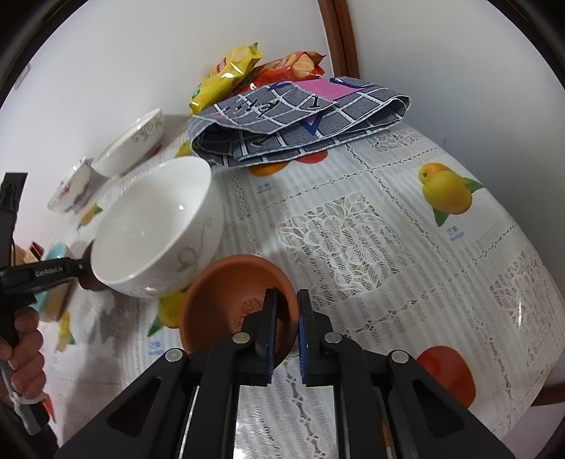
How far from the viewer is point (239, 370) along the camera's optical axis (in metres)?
0.065

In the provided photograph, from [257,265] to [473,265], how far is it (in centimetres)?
15.1

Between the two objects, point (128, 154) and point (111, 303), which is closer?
point (111, 303)

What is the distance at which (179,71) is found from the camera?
0.350m

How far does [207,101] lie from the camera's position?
1.115 feet

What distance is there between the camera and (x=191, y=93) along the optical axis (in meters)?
0.404

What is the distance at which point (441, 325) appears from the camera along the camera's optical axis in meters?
0.102

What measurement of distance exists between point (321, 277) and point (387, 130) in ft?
0.650

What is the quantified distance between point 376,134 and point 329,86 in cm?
10.5

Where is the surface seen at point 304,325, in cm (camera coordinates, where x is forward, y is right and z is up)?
(8.8, 0.7, -3.6)

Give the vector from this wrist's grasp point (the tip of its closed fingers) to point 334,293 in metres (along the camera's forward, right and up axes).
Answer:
(0.003, 0.029, 0.003)

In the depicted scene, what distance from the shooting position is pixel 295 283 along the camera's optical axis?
0.142 meters

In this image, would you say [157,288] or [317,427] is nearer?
[317,427]

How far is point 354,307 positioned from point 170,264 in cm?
11.2

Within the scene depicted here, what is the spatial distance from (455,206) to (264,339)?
179mm

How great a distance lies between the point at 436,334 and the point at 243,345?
11.2cm

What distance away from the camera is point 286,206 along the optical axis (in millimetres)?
183

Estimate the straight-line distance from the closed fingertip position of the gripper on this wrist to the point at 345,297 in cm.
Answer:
3.5

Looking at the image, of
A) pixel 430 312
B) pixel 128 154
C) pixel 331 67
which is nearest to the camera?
pixel 430 312

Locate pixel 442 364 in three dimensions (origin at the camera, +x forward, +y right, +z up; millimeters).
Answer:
(89, 93, -73)

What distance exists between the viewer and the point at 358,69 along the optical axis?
1.335 feet

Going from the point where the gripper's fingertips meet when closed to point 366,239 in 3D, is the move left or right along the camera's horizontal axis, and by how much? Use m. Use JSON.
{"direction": "right", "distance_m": 0.055}

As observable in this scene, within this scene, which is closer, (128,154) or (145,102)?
(128,154)

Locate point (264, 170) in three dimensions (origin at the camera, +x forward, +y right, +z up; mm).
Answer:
(216, -23, 73)

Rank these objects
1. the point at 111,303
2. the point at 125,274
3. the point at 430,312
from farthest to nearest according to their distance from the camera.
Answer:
the point at 111,303 > the point at 125,274 > the point at 430,312

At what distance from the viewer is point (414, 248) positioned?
135 mm

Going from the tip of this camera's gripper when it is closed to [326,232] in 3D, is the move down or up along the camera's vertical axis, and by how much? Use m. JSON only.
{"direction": "up", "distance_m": 0.043}
